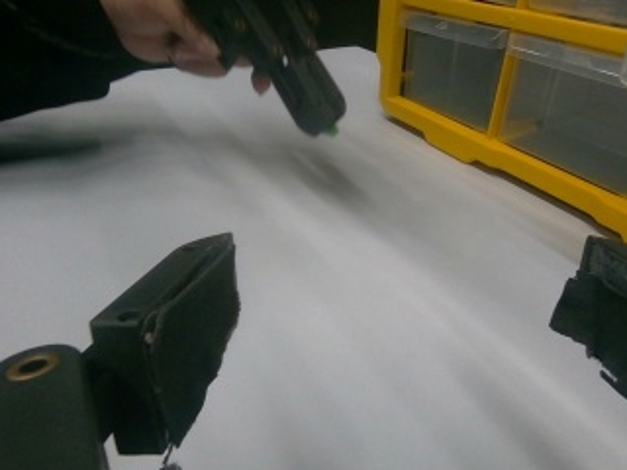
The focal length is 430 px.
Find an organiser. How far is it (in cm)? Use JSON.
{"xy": [582, 122], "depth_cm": 28.3}
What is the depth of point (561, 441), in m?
0.167
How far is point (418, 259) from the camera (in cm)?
25.8
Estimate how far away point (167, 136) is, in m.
0.394
